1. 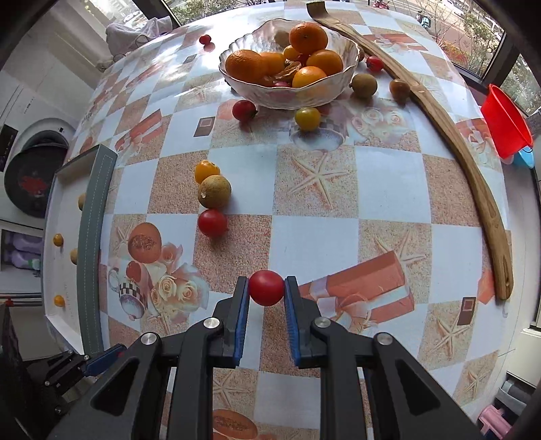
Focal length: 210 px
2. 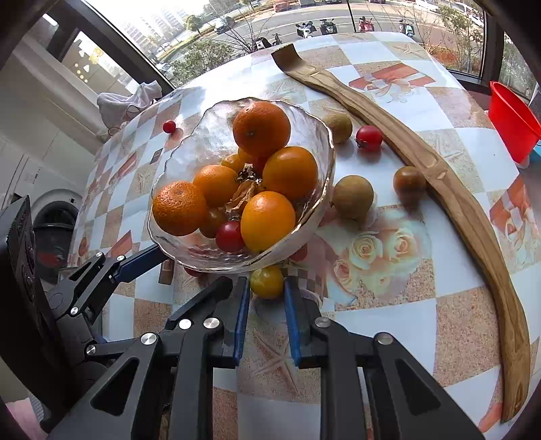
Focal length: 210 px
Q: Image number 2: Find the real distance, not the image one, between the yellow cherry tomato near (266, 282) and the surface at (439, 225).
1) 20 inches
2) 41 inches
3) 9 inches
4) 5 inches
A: 4)
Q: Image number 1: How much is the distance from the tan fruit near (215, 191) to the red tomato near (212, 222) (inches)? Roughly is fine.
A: 1 inch
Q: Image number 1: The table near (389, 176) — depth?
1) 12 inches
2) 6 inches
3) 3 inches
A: 2)
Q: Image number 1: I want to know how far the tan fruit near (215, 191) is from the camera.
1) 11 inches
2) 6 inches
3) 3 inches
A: 2)
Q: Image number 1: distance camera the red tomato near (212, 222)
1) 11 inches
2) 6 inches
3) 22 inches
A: 2)
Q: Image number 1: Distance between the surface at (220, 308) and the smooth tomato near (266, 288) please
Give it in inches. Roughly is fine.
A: 1 inch
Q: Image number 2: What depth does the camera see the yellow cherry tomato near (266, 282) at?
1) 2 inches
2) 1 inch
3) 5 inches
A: 3)
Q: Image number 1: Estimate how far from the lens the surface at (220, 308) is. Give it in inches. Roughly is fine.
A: 4 inches
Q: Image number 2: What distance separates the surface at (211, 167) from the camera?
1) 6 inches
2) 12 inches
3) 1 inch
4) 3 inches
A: 1)
